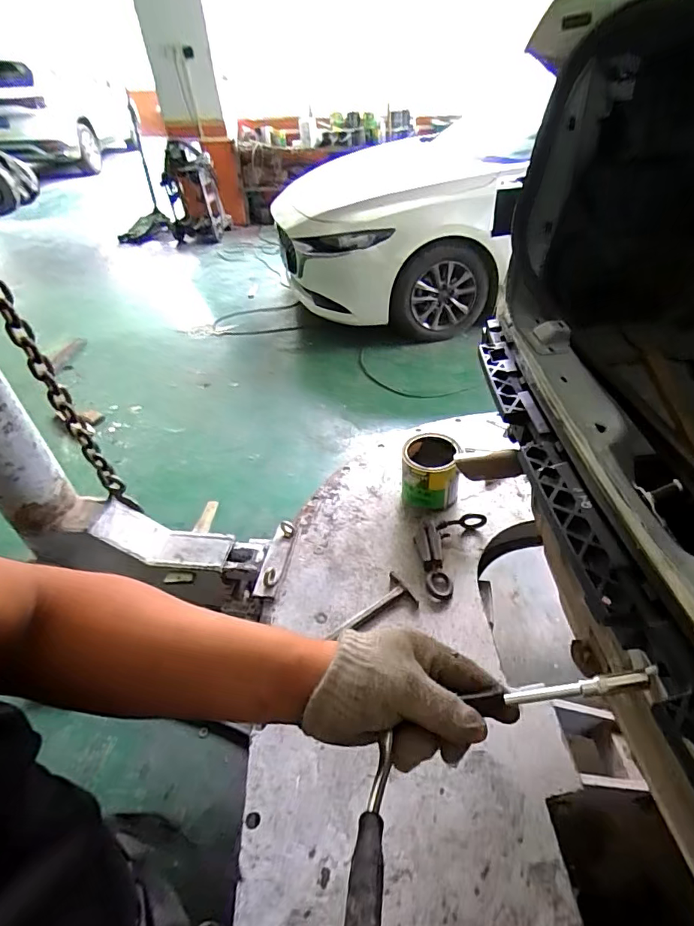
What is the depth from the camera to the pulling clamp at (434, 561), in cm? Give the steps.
Opposite edges: (423, 522), (443, 603)
Actual span across the view ≈ 20.0 cm
Span in pixels = √((443 − 423)² + (603 − 522)²) = 83 px
Focal length ≈ 470 px
Distance = focal length × actual span ÷ span in pixels = 470 × 20.0 ÷ 83 = 113.3 cm
